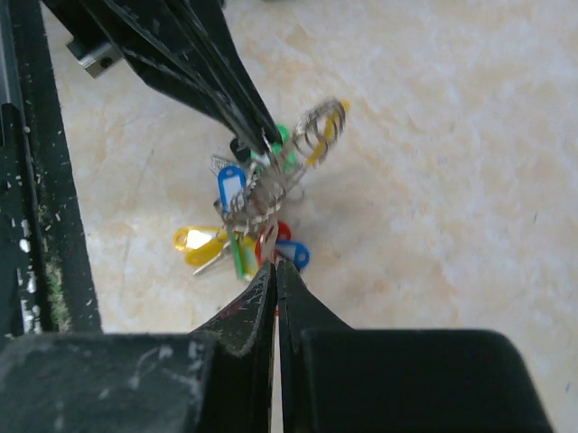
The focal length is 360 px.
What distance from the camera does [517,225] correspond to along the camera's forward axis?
29.8 cm

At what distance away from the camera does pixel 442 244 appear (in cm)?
29.1

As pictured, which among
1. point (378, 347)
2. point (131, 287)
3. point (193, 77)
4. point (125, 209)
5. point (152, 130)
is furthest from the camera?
point (152, 130)

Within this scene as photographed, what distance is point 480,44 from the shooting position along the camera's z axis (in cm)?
36.8

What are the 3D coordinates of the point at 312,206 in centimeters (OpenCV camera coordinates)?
(2.0, -1.1, 29.9)

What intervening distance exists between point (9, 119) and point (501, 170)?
45.1 cm

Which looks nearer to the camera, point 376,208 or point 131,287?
point 131,287

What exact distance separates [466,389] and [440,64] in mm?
394

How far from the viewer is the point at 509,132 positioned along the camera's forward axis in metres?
0.331

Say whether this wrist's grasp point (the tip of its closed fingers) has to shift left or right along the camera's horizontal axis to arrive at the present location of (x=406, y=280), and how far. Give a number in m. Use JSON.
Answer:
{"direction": "right", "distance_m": 0.097}

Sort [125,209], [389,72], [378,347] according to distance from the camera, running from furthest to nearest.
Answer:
[389,72]
[125,209]
[378,347]

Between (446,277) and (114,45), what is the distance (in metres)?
0.270

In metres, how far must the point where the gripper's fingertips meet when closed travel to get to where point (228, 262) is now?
0.139

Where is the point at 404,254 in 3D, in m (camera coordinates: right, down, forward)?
(0.093, 0.029, 0.286)

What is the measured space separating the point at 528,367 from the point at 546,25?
0.357 meters

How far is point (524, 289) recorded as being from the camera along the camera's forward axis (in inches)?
10.99

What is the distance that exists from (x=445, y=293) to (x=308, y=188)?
13.9 centimetres

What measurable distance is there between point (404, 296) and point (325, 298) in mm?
62

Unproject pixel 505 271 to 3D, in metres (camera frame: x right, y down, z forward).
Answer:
(0.175, 0.042, 0.284)

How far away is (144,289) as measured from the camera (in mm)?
272

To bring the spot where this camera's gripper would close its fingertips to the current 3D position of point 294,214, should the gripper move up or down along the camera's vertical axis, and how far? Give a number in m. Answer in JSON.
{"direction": "up", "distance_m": 0.024}

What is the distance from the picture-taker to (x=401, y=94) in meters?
0.343

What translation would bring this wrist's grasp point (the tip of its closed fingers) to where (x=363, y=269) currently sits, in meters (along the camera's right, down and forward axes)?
(0.063, 0.020, 0.133)

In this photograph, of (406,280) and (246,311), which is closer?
(246,311)

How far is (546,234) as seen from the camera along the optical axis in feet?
0.970

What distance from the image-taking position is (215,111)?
0.568 feet

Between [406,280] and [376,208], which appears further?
[376,208]
